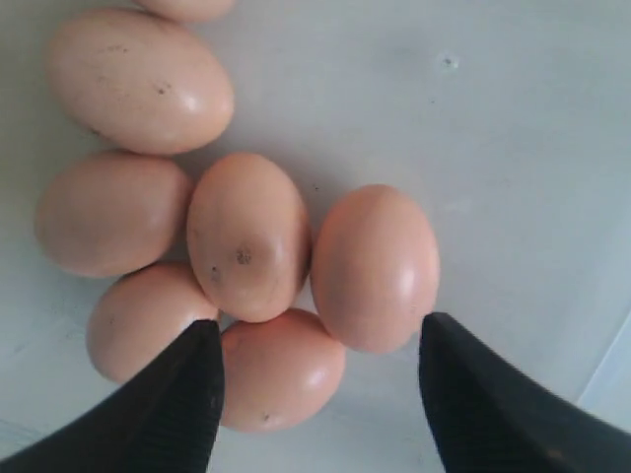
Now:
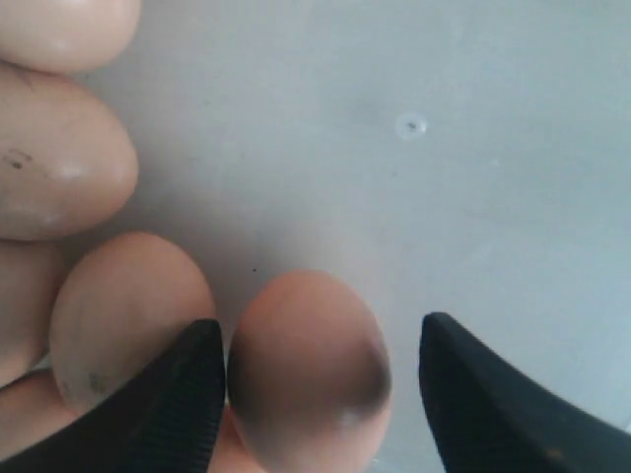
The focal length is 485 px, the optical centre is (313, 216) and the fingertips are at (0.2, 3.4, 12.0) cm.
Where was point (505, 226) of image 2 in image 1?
[522, 147]
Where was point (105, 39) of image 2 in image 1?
[213, 2]
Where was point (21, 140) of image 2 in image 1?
[163, 72]
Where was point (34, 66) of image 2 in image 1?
[167, 14]
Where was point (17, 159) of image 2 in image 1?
[161, 86]
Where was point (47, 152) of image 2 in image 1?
[180, 83]
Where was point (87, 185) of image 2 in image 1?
[204, 112]
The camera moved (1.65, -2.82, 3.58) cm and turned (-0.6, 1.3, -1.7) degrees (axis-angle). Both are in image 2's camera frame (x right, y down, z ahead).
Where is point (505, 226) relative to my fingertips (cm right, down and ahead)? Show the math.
Same point in image 1: (522, 147)
Lens distortion: small
With the camera's turn undone = (522, 147) rotated by (0.6, -1.3, 1.7) degrees = (511, 149)
Disparity in y = 149 - 226 = -77 px
Pixels from centre = 149 - 216 = -67 px
Depth = (focal length · move down - pixels from centre · move ahead) / disparity = (485 · (-2.82) - (-67) · 3.58) / (-77) = (-1367.7 - (-239.86)) / (-77) = -1127.84 / (-77) = 14.6 cm
Right of the camera = (x - centre x) · depth / focal length = (505 - 313) · 14.6 / 485 = 5.8 cm
Down from the camera = (y - centre y) · depth / focal length = (226 - 216) · 14.6 / 485 = 0.3 cm
From the fingertips = (right, down, depth) - fingertips = (5.8, 0.3, 14.6) - (0.2, 3.4, 12.0) = (5.6, -3.1, 2.6) cm
Is that point where the fingertips would close? no
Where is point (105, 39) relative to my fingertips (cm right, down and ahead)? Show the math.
Same point in image 1: (213, 2)
Lens distortion: small
With the camera's turn undone = (213, 2) rotated by (0.6, -1.3, 1.7) degrees = (208, -8)
Disparity in x = 208 - 105 = 103 px
Pixels from centre = 208 - 313 = -105 px
Depth = (focal length · move right - pixels from centre · move ahead) / disparity = (485 · 1.65 - (-105) · 3.58) / 103 = (800.25 - (-375.9)) / 103 = 1176.15 / 103 = 11.4 cm
Right of the camera = (x - centre x) · depth / focal length = (105 - 313) · 11.4 / 485 = -4.9 cm
Down from the camera = (y - centre y) · depth / focal length = (39 - 216) · 11.4 / 485 = -4.2 cm
From the fingertips = (right, down, depth) - fingertips = (-4.9, -4.2, 11.4) - (0.2, 3.4, 12.0) = (-5.1, -7.6, -0.6) cm
Is that point where the fingertips would close? no
